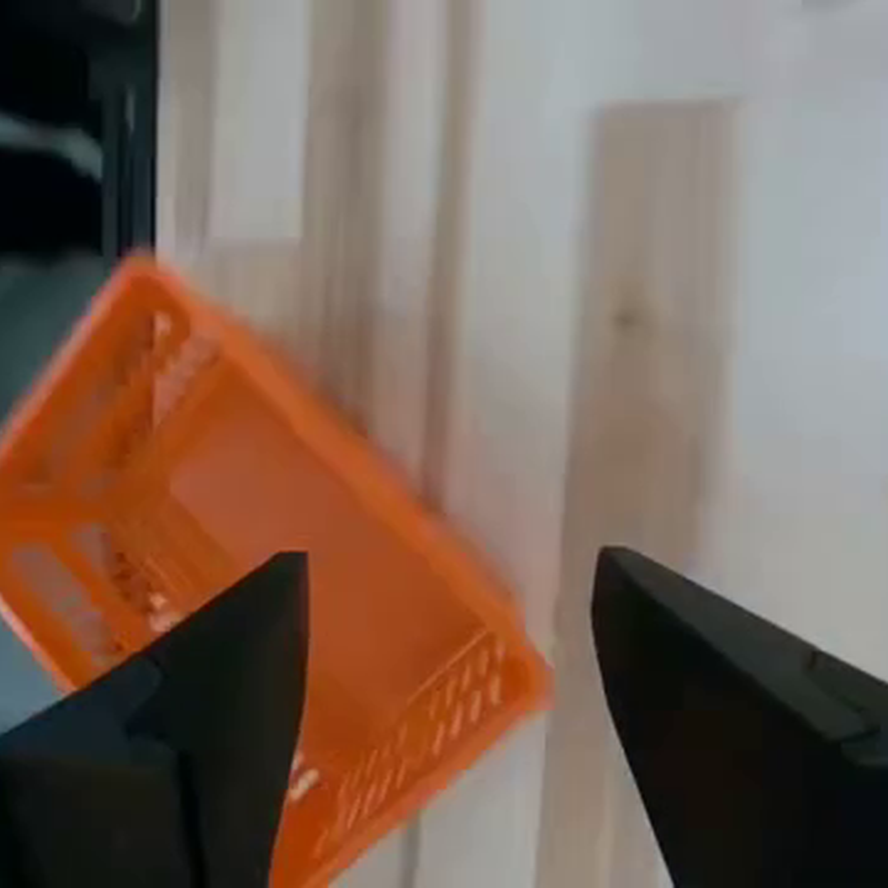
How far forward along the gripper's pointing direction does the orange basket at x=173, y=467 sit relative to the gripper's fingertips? That'd be 18cm.
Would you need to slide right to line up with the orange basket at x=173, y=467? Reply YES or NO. NO
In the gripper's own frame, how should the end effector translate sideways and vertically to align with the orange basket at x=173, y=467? It's 9cm left and 6cm down.
